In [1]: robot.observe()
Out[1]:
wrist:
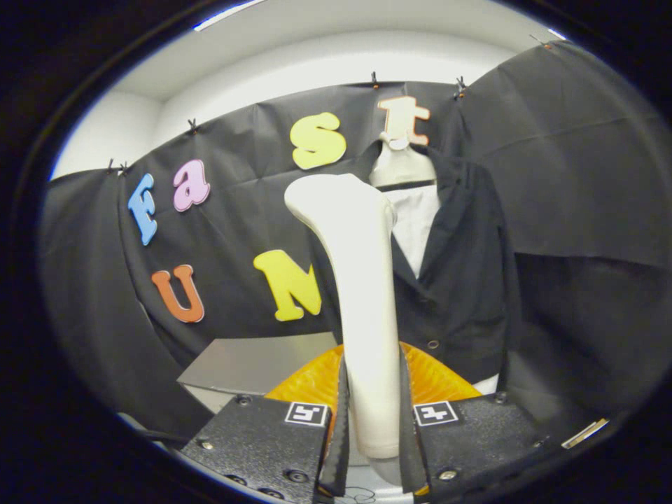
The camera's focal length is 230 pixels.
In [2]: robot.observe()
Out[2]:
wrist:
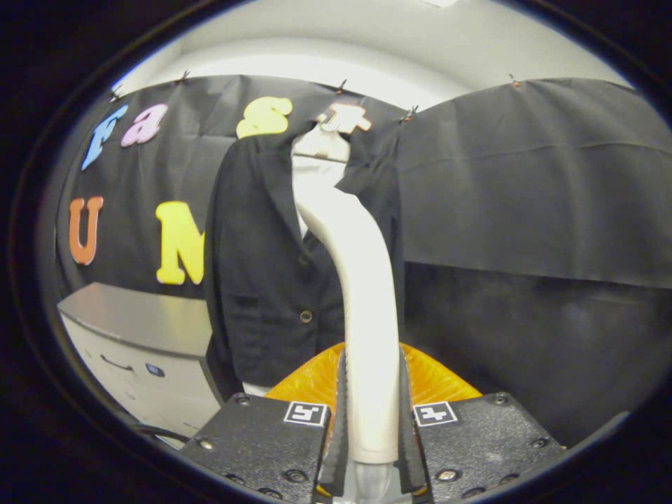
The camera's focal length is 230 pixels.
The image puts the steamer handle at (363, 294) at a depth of twelve centimetres.
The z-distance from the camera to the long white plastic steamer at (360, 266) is thirteen centimetres.
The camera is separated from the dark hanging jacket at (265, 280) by thirty-nine centimetres.
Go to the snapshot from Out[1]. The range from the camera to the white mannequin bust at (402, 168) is forty centimetres.
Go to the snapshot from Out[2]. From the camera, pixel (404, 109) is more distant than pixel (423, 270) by eighteen centimetres.
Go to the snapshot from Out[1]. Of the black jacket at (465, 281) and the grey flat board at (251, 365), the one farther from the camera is the grey flat board.
